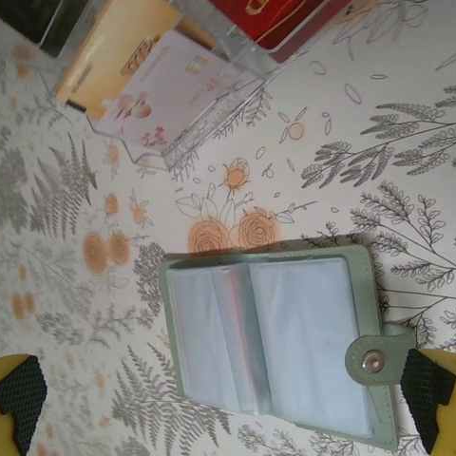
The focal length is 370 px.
1. Distance from the jaw tips to the card holder seen at column 282, row 332 along the approach axis?
Options: 0.098 m | 0.143 m | 0.067 m
0.098 m
2. Looking at the gripper, is the card holder seen at column 282, row 332 off to its left or its right?
Options: left | right
right
